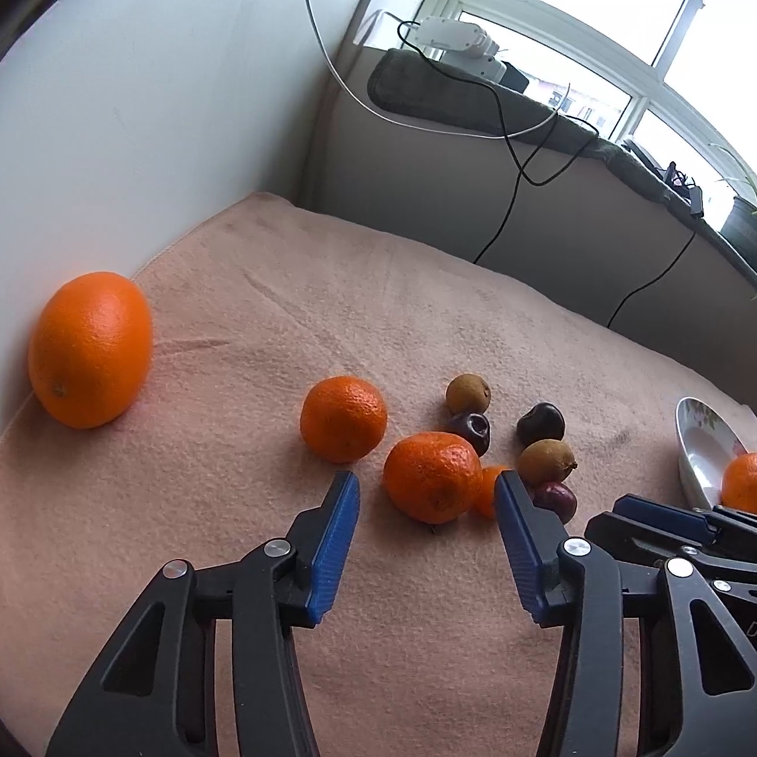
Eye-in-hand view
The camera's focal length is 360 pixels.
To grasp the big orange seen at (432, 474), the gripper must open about 0.04 meters.
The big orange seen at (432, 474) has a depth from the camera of 0.13 meters.
